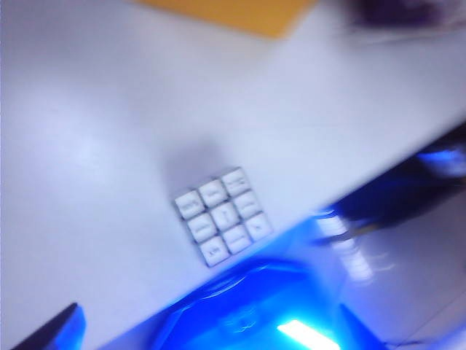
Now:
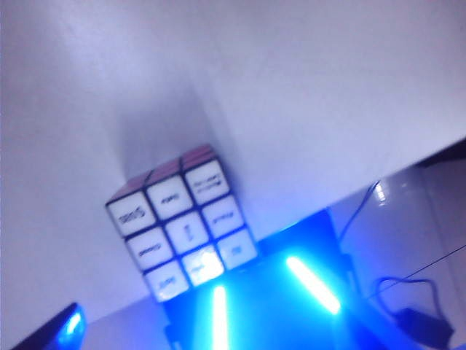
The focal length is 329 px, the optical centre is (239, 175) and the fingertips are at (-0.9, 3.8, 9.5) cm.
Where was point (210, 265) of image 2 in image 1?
[242, 239]
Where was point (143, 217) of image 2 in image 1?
[196, 206]
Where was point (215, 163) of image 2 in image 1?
[240, 170]
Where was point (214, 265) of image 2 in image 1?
[244, 239]
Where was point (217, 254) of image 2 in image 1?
[246, 231]
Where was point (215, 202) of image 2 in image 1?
[241, 195]
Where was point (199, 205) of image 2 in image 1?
[232, 197]
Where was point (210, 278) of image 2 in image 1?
[242, 248]
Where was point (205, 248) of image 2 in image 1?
[237, 226]
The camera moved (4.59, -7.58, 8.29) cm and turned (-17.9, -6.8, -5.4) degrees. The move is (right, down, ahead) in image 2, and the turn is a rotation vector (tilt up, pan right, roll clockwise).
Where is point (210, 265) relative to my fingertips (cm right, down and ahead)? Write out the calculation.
In image 1: (242, 239)
Lens distortion: small
With the camera's turn undone = (242, 239) rotated by (17.9, 6.8, 5.4) degrees = (280, 137)
Parallax in y = 137 − 265 = -128 px
Pixels from centre = 137 − 175 = -38 px
Depth = (focal length × move down − pixels from centre × move ahead) ÷ parallax = (329 × (-7.58) − (-38) × 8.29) ÷ (-128) = (-2493.82 − (-315.02)) ÷ (-128) = -2178.8 ÷ (-128) = 17.0 cm
Right of the camera = (x − centre x) × depth ÷ focal length = (210 − 239) × 17.0 ÷ 329 = -1.5 cm
Down from the camera = (y − centre y) × depth ÷ focal length = (265 − 175) × 17.0 ÷ 329 = 4.7 cm
Offset = (right, down, depth) − fingertips = (-1.5, 4.7, 17.0) − (-0.9, 3.8, 9.5) = (-0.6, 0.9, 7.5) cm
Between the fingers? no
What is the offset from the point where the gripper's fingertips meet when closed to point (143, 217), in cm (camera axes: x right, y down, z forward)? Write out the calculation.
In image 1: (196, 206)
Lens distortion: small
With the camera's turn undone = (196, 206) rotated by (17.9, 6.8, 5.4) degrees = (237, 100)
Parallax in y = 100 − 217 = -117 px
Pixels from centre = 100 − 175 = -75 px
Depth = (focal length × move down − pixels from centre × move ahead) ÷ parallax = (329 × (-7.58) − (-75) × 8.29) ÷ (-117) = (-2493.82 − (-621.75)) ÷ (-117) = -1872.07 ÷ (-117) = 16.0 cm
Right of the camera = (x − centre x) × depth ÷ focal length = (143 − 239) × 16.0 ÷ 329 = -4.7 cm
Down from the camera = (y − centre y) × depth ÷ focal length = (217 − 175) × 16.0 ÷ 329 = 2.0 cm
Offset = (right, down, depth) − fingertips = (-4.7, 2.0, 16.0) − (-0.9, 3.8, 9.5) = (-3.8, -1.8, 6.5) cm
Between the fingers? no
